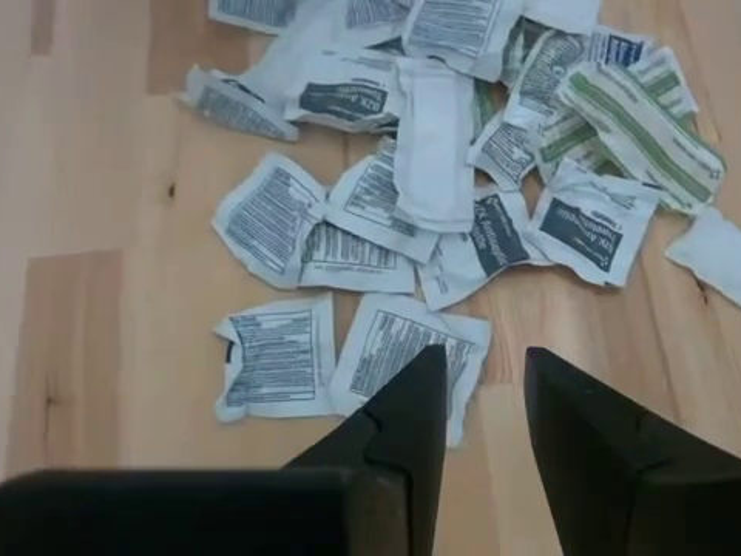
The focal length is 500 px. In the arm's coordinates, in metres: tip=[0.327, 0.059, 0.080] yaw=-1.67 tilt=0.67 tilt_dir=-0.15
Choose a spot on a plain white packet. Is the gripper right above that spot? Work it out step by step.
Plain white packet: at (735, 260)
Spot straight below the gripper: (458, 396)
Gap right in the picture ≈ 0.119 m
Gap up in the picture ≈ 0.056 m
Picture right, in the arm's axes = (cos(yaw), sin(yaw)) = (cos(-1.67), sin(-1.67)) = (-0.099, -0.995)
Picture up, in the arm's axes = (-sin(yaw), cos(yaw)) = (0.995, -0.099)
Move = gap right * picture right + gap up * picture up = 0.119 * (-0.099, -0.995) + 0.056 * (0.995, -0.099) = (0.044, -0.124) m
Target = tip + move = (0.327, 0.059) + (0.044, -0.124) = (0.371, -0.065) m
Length of the move = sqrt(0.044^2 + (-0.124)^2) = 0.132 m
Lined up (within 0.02 m)? 0.132 >= 0.02, so no
